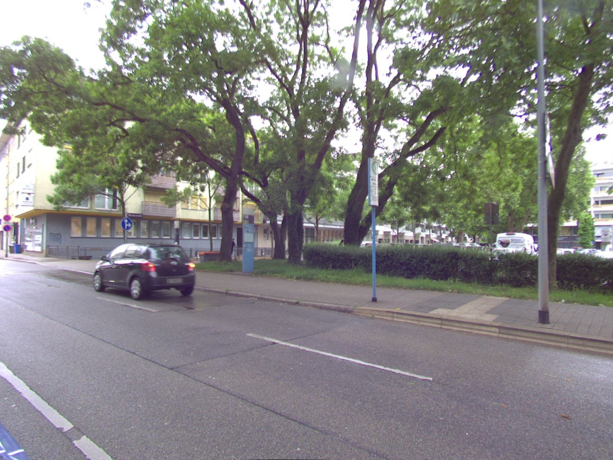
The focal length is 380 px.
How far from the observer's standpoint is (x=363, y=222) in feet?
72.2

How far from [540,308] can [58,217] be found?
35.2 m

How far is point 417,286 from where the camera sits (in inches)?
454

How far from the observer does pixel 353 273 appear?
13989mm

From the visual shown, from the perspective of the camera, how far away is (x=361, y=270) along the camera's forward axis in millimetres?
15643

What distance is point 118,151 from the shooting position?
23.5 m

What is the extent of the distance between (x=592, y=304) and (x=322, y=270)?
8480 mm

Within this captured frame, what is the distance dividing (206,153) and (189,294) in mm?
14035

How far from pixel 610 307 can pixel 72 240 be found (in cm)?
3621

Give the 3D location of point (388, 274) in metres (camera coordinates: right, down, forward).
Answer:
(3.01, 1.58, 14.21)

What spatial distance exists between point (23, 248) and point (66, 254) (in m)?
15.2

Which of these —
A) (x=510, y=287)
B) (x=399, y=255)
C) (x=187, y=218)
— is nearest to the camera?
(x=510, y=287)

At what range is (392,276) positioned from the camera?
14.9 metres

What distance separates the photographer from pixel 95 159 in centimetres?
2151

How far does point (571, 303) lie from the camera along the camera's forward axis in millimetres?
8765

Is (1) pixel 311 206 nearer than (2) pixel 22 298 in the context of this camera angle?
No

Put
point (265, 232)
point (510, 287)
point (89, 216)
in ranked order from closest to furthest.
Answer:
point (510, 287) → point (89, 216) → point (265, 232)

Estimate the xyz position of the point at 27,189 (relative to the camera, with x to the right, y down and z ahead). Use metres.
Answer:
(-22.11, -3.11, 29.21)

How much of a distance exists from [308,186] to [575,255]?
10.5 metres

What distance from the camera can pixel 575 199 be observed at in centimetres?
5066

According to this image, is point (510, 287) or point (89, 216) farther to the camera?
point (89, 216)

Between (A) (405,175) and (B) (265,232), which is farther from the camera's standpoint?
(B) (265,232)

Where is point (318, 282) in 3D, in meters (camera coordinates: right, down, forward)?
(0.40, 1.80, 13.48)
